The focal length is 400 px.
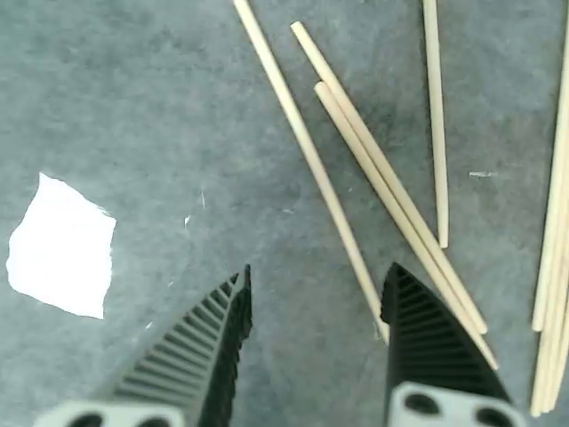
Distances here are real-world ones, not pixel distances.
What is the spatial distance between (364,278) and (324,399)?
2.97 inches

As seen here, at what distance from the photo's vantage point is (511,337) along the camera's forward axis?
0.24 metres

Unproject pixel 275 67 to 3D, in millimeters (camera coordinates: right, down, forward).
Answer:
(-4, -68, 186)

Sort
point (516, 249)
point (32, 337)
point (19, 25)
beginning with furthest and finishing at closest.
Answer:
point (516, 249) > point (32, 337) > point (19, 25)

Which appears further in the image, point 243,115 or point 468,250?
point 468,250

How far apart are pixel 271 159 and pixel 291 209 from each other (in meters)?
0.03

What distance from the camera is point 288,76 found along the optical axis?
0.620 feet

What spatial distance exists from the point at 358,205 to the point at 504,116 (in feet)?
0.29

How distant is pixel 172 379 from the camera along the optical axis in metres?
0.08

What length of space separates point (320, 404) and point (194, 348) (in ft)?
0.54

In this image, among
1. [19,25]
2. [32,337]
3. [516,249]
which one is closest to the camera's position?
[19,25]

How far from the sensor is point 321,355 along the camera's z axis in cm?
22.3

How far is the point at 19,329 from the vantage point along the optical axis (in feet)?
0.65

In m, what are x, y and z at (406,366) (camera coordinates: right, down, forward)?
(0.025, 0.031, 0.083)

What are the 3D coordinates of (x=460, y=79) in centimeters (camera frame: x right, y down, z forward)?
(8.8, -6.7, 19.9)

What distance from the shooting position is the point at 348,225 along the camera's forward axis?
0.21m

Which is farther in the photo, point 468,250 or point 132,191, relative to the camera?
point 468,250

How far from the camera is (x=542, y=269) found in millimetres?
225

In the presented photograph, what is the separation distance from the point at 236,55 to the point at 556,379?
265 millimetres

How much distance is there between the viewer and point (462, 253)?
22.0 centimetres

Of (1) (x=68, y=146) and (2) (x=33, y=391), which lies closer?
(1) (x=68, y=146)

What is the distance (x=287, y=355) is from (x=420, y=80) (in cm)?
15.9

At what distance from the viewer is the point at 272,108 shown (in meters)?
0.19
